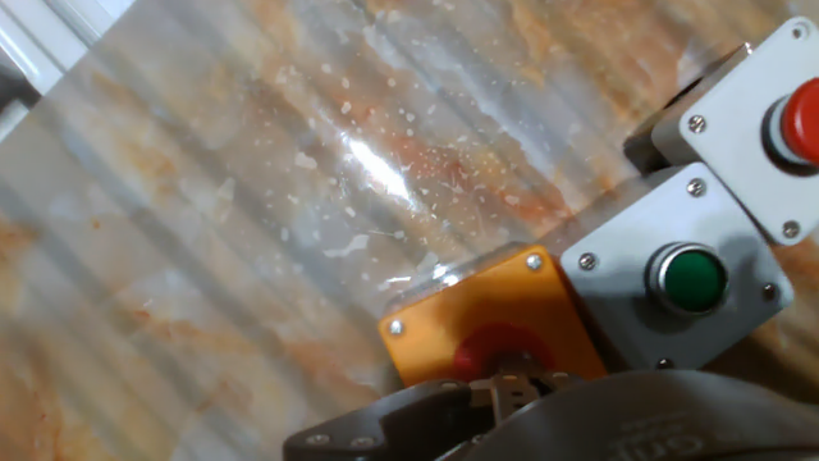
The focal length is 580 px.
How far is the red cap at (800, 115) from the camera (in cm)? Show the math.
Actual size ≈ 2.6 cm
Edges: (800, 86), (800, 155)
Size in pixels = 155 - 86 = 69 px
Depth = focal length * actual size / size in pixels = 580 * 2.6 / 69 = 21.9 cm
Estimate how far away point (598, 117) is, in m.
0.307
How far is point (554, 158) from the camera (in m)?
0.307
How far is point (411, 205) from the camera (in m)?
0.306
